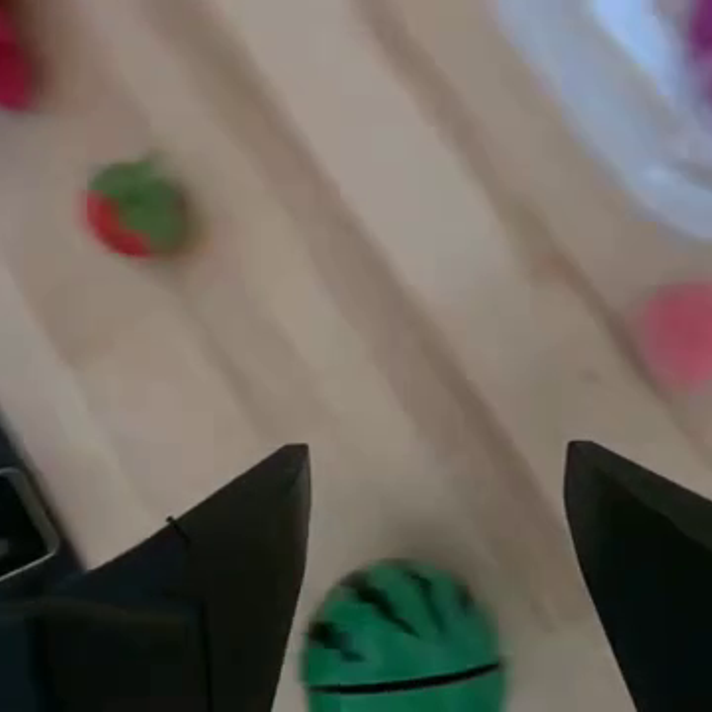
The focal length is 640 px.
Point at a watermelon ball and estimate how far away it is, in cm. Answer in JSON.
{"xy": [402, 637], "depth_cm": 17.0}
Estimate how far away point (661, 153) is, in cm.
18.3
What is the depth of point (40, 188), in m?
0.264
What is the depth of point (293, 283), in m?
0.227
